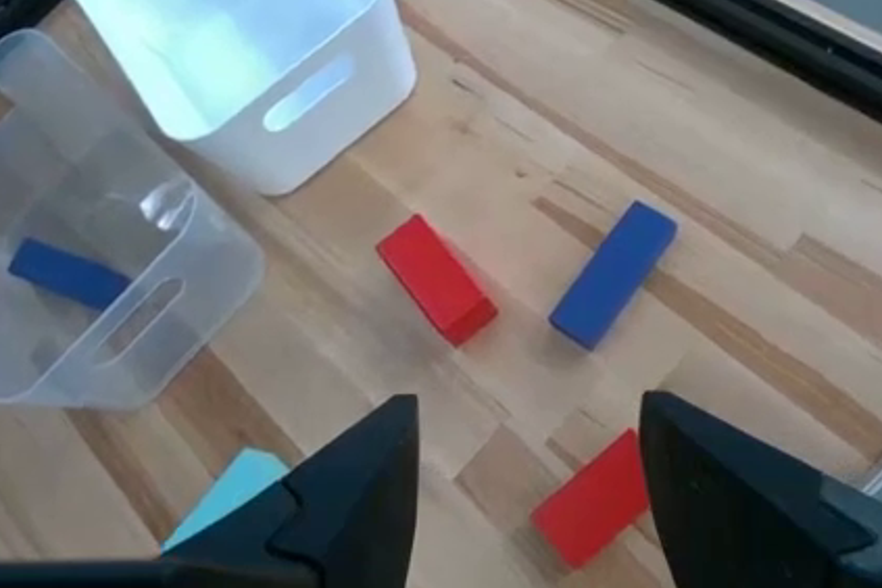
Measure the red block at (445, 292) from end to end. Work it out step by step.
Physical size ≈ 6.6 cm
Endpoints: (395, 229), (476, 331)
Size in the image = √((476 − 395)² + (331 − 229)²) = 130 px
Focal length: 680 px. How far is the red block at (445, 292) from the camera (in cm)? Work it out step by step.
Depth = focal length × physical size ÷ size in the image = 680 × 6.6 ÷ 130 = 34.5 cm
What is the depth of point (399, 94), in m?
0.397
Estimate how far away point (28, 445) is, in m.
0.390
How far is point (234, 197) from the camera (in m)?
0.413
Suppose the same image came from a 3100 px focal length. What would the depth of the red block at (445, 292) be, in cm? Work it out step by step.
Depth = focal length × physical size ÷ size in the image = 3100 × 6.6 ÷ 130 = 157.4 cm
